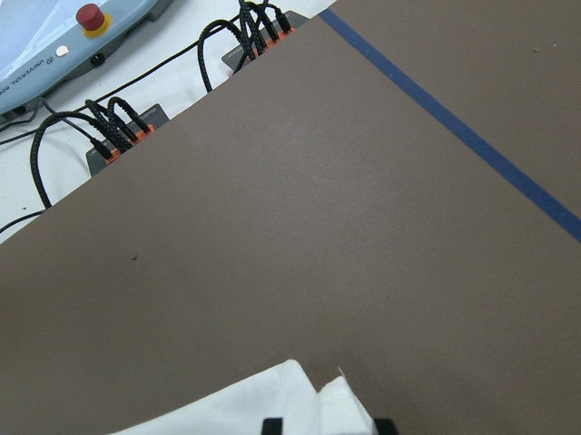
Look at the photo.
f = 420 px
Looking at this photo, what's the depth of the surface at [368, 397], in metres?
0.215
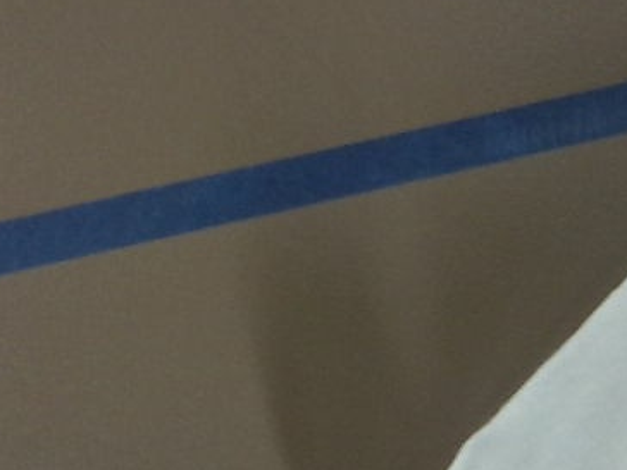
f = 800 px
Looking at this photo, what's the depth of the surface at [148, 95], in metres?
0.154
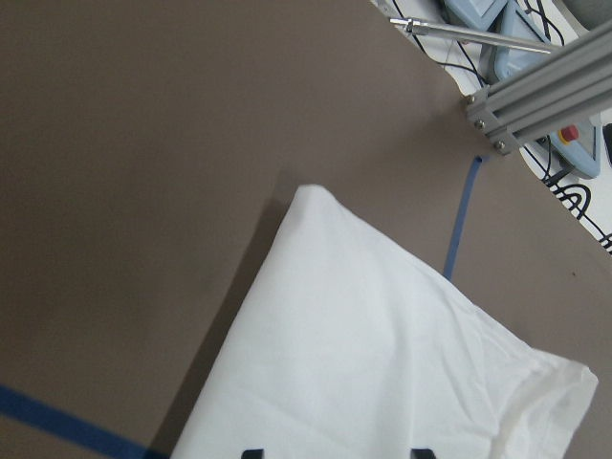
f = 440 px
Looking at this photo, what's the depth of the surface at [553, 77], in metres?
0.370
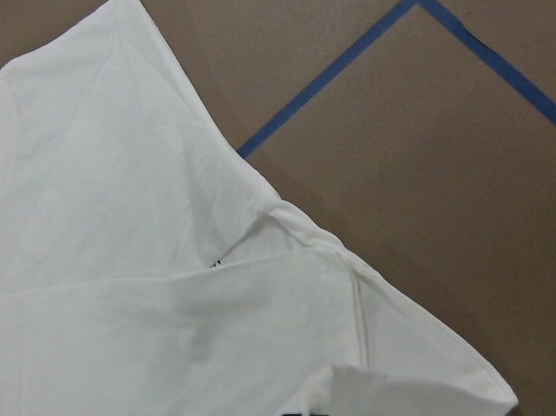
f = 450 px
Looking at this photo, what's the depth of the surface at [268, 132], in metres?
0.348
